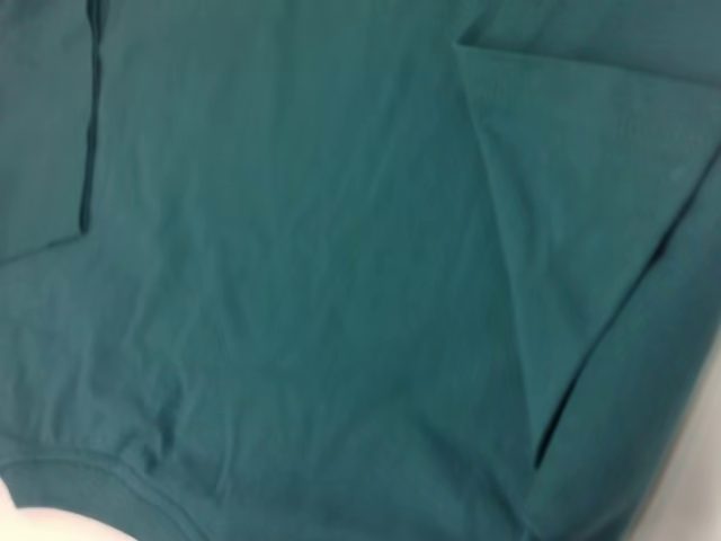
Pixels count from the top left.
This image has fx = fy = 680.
Operator: Figure out whether the point at (375, 229) or the point at (623, 103) is nearer the camera. Tell me briefly.
Robot: The point at (623, 103), by the look of it.
Operator: Depth-wise, which is further back, the point at (381, 322) or the point at (166, 304)? Answer in a sentence.
Robot: The point at (166, 304) sits farther back.
Operator: Which is the more distant of the point at (603, 504) and the point at (616, 25)? Tell me briefly.
Robot: the point at (616, 25)
